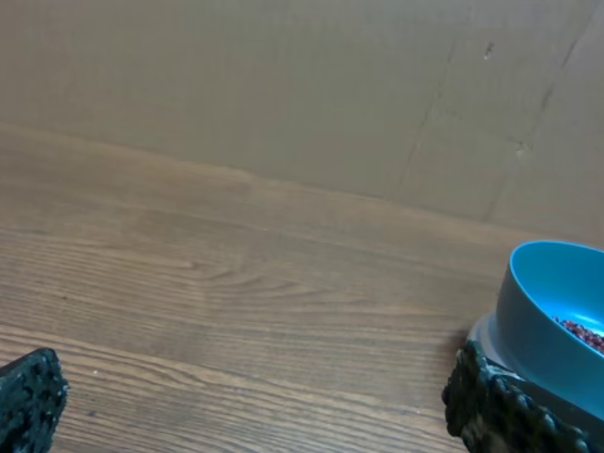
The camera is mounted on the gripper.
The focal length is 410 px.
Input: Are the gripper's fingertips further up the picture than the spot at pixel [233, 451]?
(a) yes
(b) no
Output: a
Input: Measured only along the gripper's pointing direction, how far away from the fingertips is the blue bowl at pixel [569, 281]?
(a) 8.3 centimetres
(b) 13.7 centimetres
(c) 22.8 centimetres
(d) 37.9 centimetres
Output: c
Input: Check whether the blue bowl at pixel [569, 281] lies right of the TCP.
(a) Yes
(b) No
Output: a
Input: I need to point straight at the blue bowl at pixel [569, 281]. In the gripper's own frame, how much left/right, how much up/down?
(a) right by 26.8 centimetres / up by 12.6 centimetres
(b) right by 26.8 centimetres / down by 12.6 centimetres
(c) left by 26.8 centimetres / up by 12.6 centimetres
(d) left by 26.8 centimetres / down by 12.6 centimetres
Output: b
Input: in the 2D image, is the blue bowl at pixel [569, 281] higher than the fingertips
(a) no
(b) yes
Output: b
